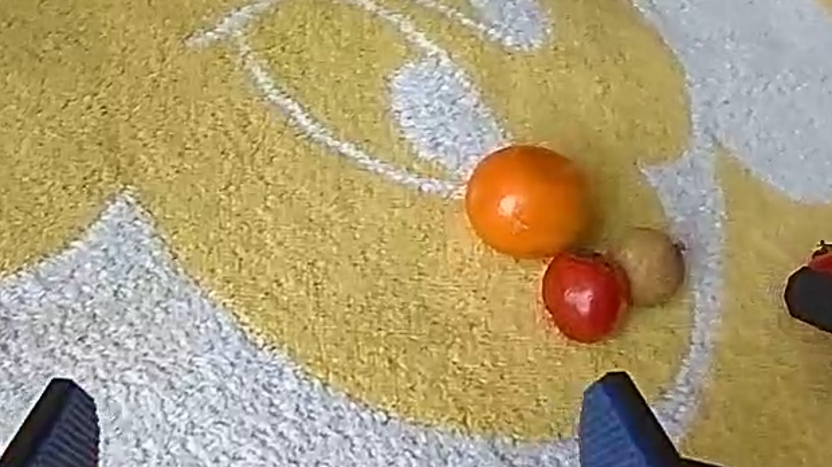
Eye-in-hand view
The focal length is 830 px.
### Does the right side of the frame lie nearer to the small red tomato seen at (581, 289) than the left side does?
Yes

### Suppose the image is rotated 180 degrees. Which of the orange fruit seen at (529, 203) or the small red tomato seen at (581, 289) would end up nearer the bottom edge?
The orange fruit

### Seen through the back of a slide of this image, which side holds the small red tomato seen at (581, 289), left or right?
Left

